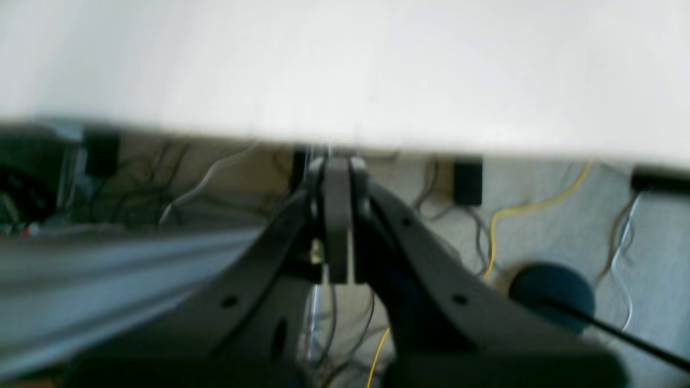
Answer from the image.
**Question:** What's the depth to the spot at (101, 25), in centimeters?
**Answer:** 18.8 centimeters.

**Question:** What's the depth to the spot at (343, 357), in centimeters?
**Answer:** 89.6 centimeters.

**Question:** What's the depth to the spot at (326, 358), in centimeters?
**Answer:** 89.6 centimeters.

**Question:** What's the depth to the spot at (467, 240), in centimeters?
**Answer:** 91.8 centimeters.

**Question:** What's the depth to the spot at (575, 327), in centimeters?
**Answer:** 82.3 centimeters.

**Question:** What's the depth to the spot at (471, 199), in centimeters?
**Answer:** 91.5 centimeters.

